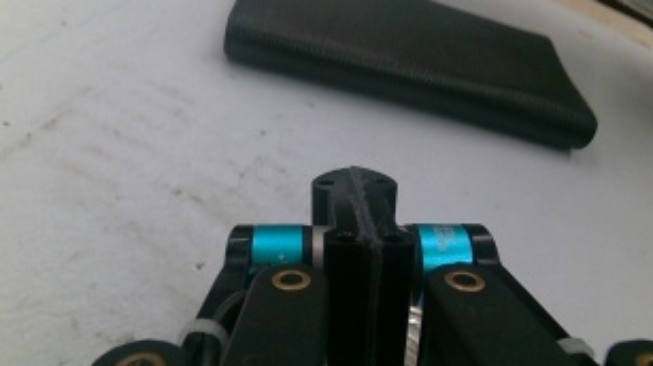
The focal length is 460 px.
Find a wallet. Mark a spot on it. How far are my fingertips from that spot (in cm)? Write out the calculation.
Where the fingertips would meet: at (348, 234), depth ~ 11.4 cm
Wallet: at (326, 28), depth ~ 22.3 cm
Forward = object depth - fingertip depth = 22.3 - 11.4 = 10.9 cm
Right of the fingertips ~ -0.1 cm
Down from the fingertips ~ -9.2 cm
Straight-line distance = sqrt(forward**2 + right**2 + down**2) = sqrt(10.9**2 + (-0.1)**2 + (-9.2)**2) = 14.3 cm
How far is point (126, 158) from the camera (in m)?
0.168
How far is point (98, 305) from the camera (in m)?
0.133
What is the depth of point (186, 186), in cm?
16.7
